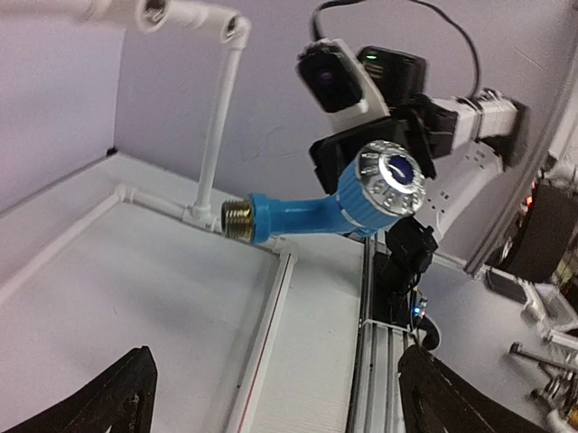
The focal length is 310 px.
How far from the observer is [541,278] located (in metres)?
1.049

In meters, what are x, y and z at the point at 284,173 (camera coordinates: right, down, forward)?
(0.009, -0.087, 0.718)

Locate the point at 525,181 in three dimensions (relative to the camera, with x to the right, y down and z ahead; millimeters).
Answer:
(568, -68, 559)

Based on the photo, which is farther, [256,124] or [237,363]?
[256,124]

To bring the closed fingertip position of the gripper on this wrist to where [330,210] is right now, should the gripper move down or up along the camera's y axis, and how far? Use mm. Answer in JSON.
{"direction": "up", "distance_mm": 52}

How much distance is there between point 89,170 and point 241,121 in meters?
0.402

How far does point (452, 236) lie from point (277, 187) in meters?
0.455

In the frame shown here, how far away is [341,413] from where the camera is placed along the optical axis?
34.3 cm

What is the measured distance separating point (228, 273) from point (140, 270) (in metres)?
0.151

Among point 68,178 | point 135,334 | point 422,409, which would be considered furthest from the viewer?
point 68,178

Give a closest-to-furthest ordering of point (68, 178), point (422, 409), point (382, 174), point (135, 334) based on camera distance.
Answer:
point (422, 409) → point (382, 174) → point (135, 334) → point (68, 178)

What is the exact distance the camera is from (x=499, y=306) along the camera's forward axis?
0.610 m

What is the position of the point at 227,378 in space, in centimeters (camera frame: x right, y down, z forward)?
(-7.0, 21.6, 35.1)

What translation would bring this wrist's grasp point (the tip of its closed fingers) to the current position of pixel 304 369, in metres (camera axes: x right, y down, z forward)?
(0.033, 0.171, 0.299)

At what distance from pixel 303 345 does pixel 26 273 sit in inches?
17.86

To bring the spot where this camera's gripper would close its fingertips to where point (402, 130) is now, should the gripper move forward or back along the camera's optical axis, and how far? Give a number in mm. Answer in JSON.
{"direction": "forward", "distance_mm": 136}

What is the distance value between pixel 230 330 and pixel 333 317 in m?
0.177

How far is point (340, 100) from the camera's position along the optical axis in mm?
227

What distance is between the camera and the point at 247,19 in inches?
22.83

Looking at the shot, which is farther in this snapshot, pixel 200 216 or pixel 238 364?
pixel 200 216

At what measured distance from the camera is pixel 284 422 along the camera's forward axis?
317mm

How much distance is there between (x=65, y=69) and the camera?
0.520 meters

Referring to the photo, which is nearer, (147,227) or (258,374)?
(258,374)

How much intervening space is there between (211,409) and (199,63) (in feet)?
2.242

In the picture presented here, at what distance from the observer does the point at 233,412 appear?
1.029 feet

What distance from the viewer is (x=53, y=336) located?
30.9 centimetres

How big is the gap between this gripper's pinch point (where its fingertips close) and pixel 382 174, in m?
0.088
